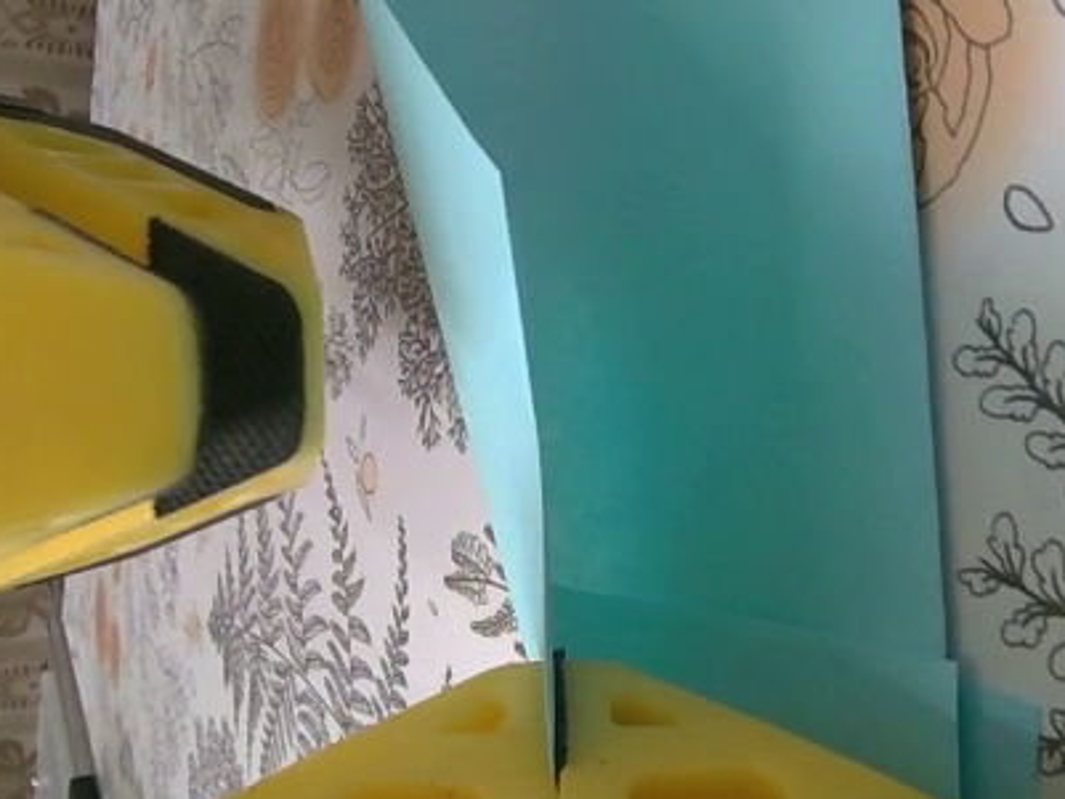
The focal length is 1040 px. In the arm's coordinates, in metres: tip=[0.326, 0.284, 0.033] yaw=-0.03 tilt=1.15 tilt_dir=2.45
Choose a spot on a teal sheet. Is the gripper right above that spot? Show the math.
Teal sheet: pixel (723, 213)
Spot straight below the gripper: (705, 691)
Gap right in the image ≈ 0.008 m
Gap up in the image ≈ 0.046 m
Image right, in the arm's axes = (cos(yaw), sin(yaw)) = (cos(-0.03), sin(-0.03)) = (1.000, -0.030)
Image up, in the arm's axes = (-sin(yaw), cos(yaw)) = (0.030, 1.000)
Move = gap right × image right + gap up × image up = 0.008 × (1.000, -0.030) + 0.046 × (0.030, 1.000) = (0.009, 0.046) m
New position = tip + move = (0.326, 0.284) + (0.009, 0.046) = (0.335, 0.330) m
Distance to move = √(0.009² + 0.046²) = 0.047 m
Lined up (within 0.02 m)? 0.047 ≥ 0.02, so no
